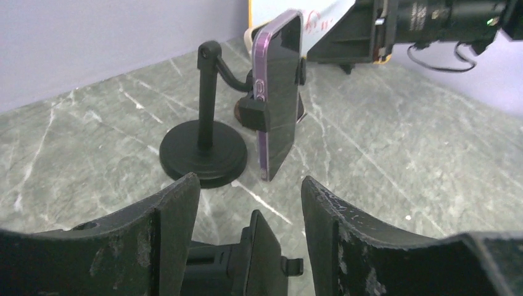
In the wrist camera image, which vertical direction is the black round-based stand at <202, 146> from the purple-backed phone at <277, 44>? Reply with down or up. Down.
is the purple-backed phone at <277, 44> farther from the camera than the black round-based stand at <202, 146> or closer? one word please Closer.
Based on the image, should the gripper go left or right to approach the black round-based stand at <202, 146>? Left.
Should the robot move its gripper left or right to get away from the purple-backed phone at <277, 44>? Left.
